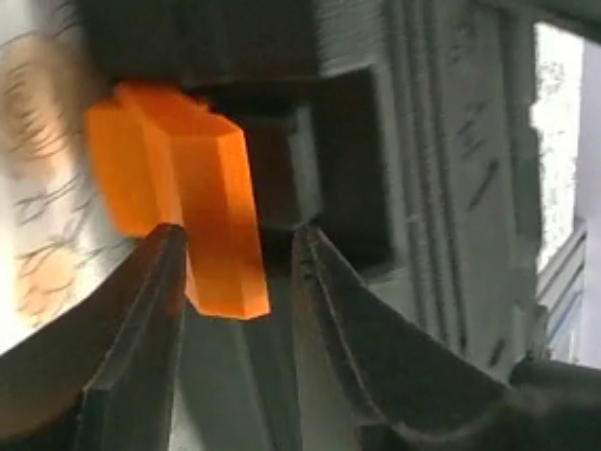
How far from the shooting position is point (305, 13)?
13.8 cm

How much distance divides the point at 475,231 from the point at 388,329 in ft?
0.38

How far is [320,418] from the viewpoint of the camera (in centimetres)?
9.1

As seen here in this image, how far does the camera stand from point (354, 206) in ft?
0.54

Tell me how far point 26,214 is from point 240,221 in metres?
0.05

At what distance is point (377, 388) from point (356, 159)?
85 mm

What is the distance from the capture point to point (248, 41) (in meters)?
0.15

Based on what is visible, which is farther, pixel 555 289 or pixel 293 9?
pixel 555 289

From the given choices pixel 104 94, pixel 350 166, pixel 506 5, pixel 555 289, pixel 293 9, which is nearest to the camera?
pixel 293 9

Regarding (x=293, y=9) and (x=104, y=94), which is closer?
(x=293, y=9)

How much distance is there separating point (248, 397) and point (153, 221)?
5.7 cm

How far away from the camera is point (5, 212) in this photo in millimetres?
161

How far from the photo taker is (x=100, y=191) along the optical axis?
185 millimetres

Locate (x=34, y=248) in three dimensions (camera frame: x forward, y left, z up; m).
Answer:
(0.170, 0.055, -0.005)

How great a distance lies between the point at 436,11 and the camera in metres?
0.18

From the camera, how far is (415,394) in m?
0.08

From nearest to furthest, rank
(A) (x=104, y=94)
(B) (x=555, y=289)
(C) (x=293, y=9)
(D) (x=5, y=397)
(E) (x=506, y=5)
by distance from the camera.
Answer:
(D) (x=5, y=397)
(C) (x=293, y=9)
(A) (x=104, y=94)
(E) (x=506, y=5)
(B) (x=555, y=289)

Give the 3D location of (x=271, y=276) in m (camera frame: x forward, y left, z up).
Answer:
(0.174, 0.006, -0.010)

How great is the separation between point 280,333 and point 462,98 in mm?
71

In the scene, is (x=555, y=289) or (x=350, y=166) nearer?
(x=350, y=166)

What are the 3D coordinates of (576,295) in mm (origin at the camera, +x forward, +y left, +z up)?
(805, -261, -65)

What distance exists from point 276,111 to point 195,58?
18mm

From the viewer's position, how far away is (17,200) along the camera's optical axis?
0.16m
